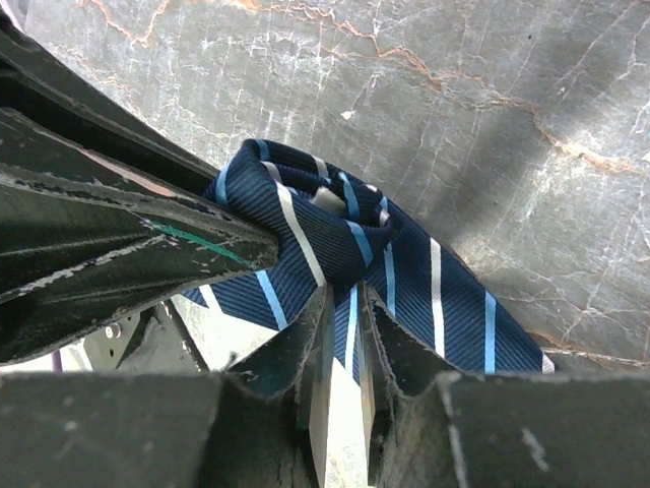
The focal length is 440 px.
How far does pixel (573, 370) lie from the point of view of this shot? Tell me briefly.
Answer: The range from the camera to pixel (573, 370) is 12.6 centimetres.
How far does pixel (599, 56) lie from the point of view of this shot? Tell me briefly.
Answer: The range from the camera to pixel (599, 56) is 11.7 centimetres.
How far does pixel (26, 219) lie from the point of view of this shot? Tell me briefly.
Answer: The range from the camera to pixel (26, 219) is 10.0 centimetres.
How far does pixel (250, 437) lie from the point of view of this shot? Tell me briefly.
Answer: The range from the camera to pixel (250, 437) is 4.8 centimetres.
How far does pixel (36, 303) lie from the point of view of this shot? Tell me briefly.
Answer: The range from the camera to pixel (36, 303) is 11.8 centimetres.
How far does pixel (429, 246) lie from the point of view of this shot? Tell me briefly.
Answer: The range from the camera to pixel (429, 246) is 14.9 centimetres.
